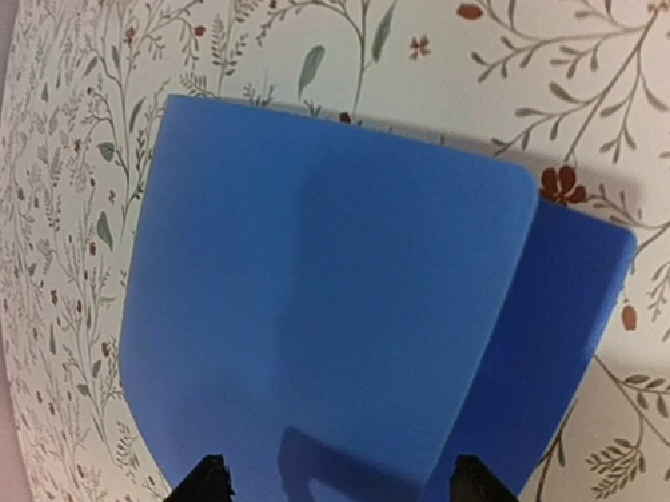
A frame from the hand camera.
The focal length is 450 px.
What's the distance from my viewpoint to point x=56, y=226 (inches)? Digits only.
14.3
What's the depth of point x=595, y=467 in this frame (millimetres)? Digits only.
132
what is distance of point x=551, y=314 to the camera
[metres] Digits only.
0.144
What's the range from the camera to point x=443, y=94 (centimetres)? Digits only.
16.6
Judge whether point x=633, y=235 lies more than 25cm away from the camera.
No.
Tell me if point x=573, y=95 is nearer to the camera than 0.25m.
Yes.
